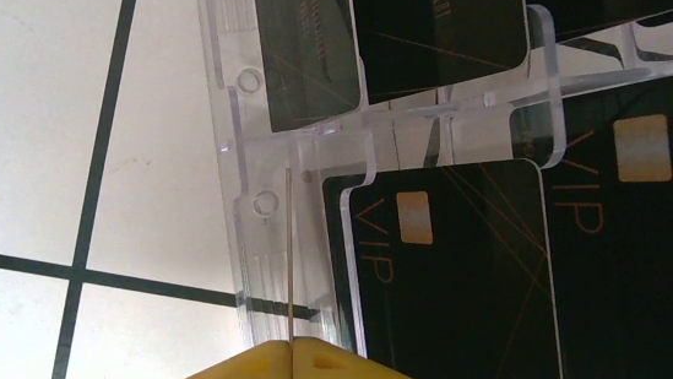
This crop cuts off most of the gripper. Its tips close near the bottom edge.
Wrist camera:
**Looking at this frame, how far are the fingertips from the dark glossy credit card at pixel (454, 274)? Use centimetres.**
3.7cm

